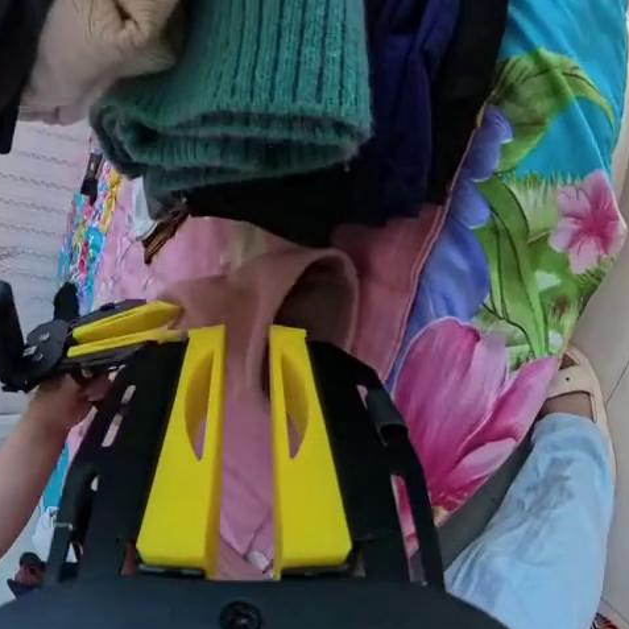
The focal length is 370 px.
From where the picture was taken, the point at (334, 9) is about 4.2 in away.
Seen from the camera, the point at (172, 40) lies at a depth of 5.5 in.
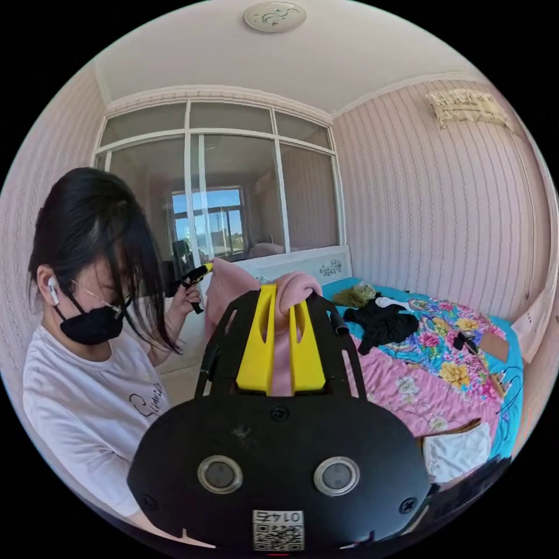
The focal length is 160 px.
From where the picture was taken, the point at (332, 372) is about 2.4 in away.
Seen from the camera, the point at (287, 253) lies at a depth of 68.3 in.
